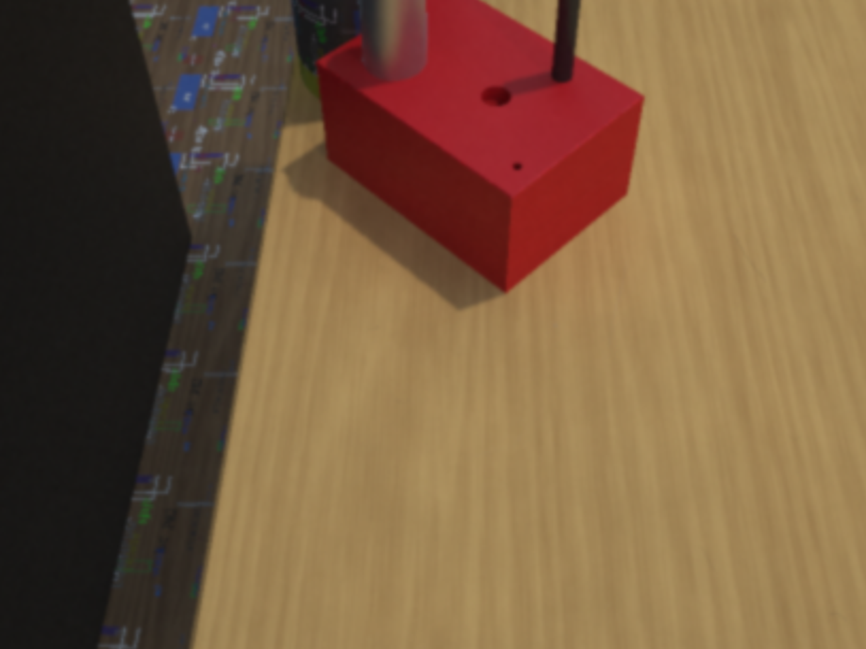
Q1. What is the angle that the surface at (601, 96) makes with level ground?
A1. Roughly 0°

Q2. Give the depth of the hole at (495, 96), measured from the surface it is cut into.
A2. Roughly 0.007 m

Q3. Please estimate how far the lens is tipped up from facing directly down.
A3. Roughly 37°

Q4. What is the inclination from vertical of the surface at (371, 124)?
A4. Roughly 0°

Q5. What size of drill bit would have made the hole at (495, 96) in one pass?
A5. Roughly 0.013 m

